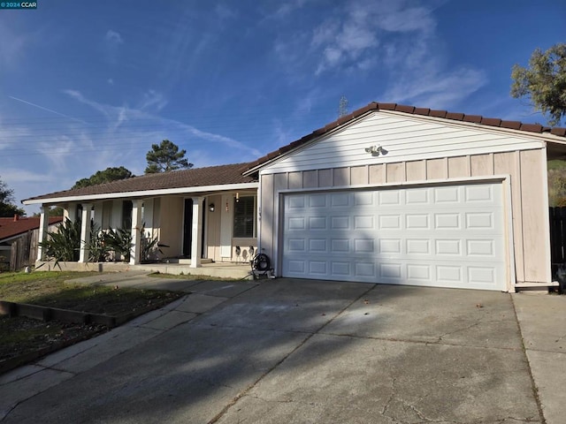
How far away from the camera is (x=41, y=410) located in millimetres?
4105

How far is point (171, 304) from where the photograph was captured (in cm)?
791

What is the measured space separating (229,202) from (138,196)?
3.21 meters

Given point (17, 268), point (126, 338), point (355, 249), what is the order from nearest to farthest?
point (126, 338)
point (355, 249)
point (17, 268)

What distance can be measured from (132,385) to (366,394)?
271 centimetres

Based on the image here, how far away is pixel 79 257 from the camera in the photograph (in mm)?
15227

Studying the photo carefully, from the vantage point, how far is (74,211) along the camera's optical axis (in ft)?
55.6

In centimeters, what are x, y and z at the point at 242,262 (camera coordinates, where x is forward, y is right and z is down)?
(1269, -134, 170)

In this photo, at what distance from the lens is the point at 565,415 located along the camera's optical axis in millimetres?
3000

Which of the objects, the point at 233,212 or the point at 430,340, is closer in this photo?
the point at 430,340

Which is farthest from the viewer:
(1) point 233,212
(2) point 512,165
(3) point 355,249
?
(1) point 233,212

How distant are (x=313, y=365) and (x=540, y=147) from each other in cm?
602

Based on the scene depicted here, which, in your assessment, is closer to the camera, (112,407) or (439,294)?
(112,407)

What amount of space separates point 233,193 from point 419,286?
681 centimetres

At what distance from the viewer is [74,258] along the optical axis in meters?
15.2

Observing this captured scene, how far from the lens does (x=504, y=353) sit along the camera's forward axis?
432 centimetres

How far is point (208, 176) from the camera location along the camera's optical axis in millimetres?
13727

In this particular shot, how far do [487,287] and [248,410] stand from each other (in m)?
5.71

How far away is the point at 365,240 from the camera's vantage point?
8586 mm

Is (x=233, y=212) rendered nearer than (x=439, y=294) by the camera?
No

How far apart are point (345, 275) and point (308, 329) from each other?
127 inches

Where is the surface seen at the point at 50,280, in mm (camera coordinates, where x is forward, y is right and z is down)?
(12188, -7439, 2196)

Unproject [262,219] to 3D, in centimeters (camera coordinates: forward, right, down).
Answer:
(994, -54, 20)
